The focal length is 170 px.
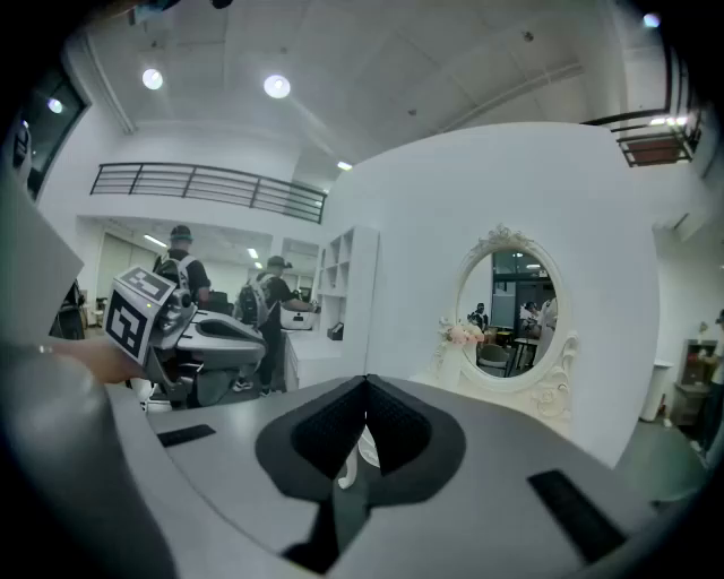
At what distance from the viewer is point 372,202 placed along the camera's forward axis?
1689mm

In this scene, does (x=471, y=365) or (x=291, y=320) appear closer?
(x=471, y=365)

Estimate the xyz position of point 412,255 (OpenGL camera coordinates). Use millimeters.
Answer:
(317, 252, -1136)

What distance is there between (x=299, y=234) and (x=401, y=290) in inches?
120.74

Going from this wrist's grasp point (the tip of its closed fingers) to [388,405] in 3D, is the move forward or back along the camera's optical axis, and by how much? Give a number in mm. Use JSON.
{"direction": "back", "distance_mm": 30}

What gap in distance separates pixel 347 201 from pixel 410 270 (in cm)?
168.7

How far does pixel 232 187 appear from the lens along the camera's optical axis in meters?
2.671

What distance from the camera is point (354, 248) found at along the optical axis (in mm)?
1420

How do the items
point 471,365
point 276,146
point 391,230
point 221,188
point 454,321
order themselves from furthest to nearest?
1. point 276,146
2. point 221,188
3. point 391,230
4. point 454,321
5. point 471,365

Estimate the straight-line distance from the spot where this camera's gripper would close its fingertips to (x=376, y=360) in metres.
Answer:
1.351

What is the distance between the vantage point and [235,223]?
2.796 metres

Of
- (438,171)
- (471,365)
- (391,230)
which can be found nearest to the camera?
(471,365)

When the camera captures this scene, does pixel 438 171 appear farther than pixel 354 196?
No

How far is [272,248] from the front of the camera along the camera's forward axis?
10.440 feet

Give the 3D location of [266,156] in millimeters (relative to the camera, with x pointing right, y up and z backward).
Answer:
(-2238, 3037, -2929)

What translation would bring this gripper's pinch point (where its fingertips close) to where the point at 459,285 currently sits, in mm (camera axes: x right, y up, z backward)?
(480, 84, -696)

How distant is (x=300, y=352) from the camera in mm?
1353

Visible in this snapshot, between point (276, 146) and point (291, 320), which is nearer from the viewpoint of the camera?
point (291, 320)

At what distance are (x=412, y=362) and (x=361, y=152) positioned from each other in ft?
13.994

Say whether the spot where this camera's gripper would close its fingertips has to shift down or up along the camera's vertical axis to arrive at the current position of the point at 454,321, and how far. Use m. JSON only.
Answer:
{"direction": "down", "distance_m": 0.099}

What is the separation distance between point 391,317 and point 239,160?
14.669 ft

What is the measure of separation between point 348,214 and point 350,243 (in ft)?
2.910

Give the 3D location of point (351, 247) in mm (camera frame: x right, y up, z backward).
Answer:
(-128, 384, -1441)

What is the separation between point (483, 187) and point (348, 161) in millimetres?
3915

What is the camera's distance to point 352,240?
56.79 inches

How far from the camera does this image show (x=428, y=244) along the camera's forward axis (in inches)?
40.29

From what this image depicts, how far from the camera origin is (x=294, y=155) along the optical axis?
3.218 metres
